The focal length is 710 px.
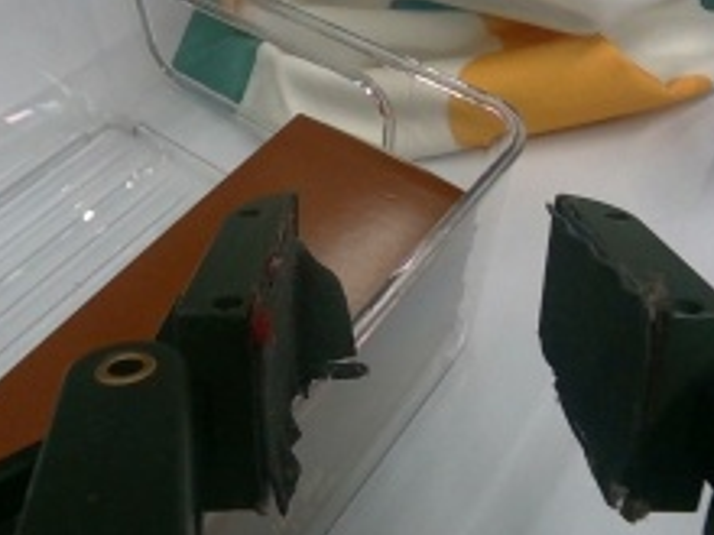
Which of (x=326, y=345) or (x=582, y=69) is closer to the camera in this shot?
(x=326, y=345)

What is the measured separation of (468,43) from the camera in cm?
22.6

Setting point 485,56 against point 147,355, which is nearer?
point 147,355

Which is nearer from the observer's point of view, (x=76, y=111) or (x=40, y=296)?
(x=40, y=296)

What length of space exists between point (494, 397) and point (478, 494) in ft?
0.086

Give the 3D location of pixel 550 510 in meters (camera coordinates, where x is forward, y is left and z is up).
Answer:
(0.169, -0.046, -0.057)

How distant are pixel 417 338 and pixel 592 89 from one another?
114 millimetres

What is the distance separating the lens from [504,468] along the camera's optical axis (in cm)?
17.5

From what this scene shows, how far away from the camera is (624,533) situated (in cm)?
16.6

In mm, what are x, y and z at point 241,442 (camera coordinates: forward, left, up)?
(73, 12, -18)

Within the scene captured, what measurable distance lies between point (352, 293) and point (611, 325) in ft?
0.201

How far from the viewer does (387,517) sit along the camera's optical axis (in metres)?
0.169

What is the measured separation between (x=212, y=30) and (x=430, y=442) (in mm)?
157

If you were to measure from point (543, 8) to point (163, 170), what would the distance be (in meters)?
0.133

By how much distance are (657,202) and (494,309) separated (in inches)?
2.75

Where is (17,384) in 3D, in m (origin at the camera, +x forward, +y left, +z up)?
(0.122, 0.058, -0.020)

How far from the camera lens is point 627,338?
0.075 metres

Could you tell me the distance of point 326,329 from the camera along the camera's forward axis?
9.5cm

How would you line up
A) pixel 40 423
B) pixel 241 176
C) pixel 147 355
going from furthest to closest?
pixel 241 176
pixel 40 423
pixel 147 355

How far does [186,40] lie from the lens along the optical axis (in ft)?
0.827

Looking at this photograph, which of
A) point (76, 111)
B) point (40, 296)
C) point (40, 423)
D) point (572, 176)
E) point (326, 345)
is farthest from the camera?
point (76, 111)

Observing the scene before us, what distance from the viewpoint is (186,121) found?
0.252m

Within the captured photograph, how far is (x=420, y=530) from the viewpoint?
16.7cm
